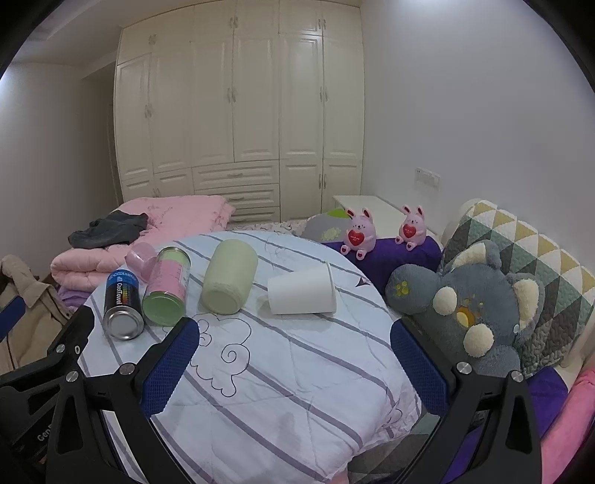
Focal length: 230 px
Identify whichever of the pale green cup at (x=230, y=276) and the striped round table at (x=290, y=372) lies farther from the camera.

pale green cup

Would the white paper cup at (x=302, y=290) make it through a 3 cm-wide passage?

no

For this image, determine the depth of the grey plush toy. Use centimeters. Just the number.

47.7

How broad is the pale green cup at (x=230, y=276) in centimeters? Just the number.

7.2

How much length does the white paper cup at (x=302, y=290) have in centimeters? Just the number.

8.7

